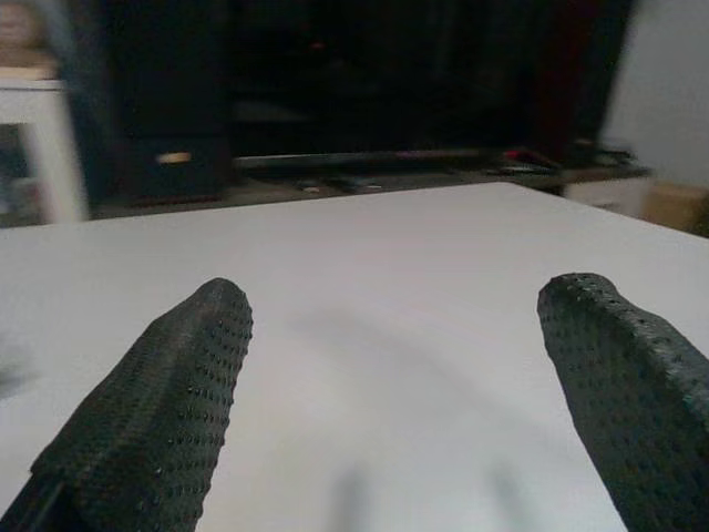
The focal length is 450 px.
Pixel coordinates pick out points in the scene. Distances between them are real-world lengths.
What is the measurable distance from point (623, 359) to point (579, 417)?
0.060 feet

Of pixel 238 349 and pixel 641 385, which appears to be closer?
pixel 641 385

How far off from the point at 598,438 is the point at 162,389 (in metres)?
0.072

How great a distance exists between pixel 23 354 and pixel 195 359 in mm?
382

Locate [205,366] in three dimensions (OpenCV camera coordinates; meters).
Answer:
(-0.025, 0.016, 0.074)

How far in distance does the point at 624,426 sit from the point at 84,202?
1.159 meters

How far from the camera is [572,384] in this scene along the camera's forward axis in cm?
8.8

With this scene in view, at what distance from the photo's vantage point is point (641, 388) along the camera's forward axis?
68 millimetres

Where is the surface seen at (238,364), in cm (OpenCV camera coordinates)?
(-2.4, 2.0, 9.3)

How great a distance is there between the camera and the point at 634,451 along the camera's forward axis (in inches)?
2.71

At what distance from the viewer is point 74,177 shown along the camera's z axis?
3.197ft

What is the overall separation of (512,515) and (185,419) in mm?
231

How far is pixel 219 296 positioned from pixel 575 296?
7.0 cm

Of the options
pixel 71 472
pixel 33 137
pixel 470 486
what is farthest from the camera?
pixel 33 137

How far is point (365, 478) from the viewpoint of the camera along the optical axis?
26.3 cm

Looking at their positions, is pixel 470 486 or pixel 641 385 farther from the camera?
pixel 470 486

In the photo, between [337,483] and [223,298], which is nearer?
[223,298]

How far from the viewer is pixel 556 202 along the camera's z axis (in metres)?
0.906

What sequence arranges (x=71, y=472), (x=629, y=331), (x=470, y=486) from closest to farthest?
(x=71, y=472)
(x=629, y=331)
(x=470, y=486)

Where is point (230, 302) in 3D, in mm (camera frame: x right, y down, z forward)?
(-25, 7, 90)

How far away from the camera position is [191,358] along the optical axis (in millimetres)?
70

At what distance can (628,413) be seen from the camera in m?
0.070

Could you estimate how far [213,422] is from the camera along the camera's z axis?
78 mm
